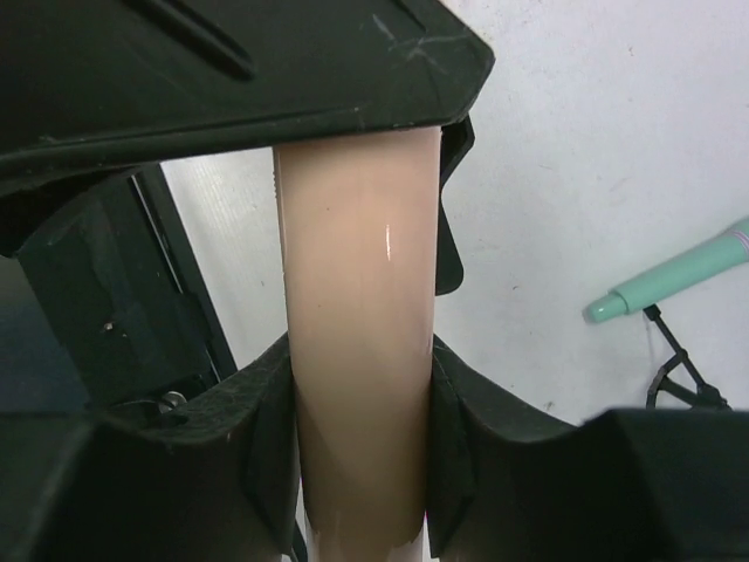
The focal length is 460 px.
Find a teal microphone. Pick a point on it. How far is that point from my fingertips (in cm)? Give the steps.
Where the fingertips would meet: pixel (363, 337), depth ≈ 14.9 cm
Teal microphone: pixel (727, 251), depth ≈ 47.6 cm
Forward = object depth - fingertip depth = 47.6 - 14.9 = 32.7 cm
Right of the fingertips ≈ 37.4 cm
Down from the fingertips ≈ -4.8 cm
Distance = √(forward² + right² + down²) = √(32.7² + 37.4² + (-4.8)²) = 49.9 cm
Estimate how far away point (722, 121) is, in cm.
48.5
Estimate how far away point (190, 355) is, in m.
0.490
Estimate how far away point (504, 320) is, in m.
0.505
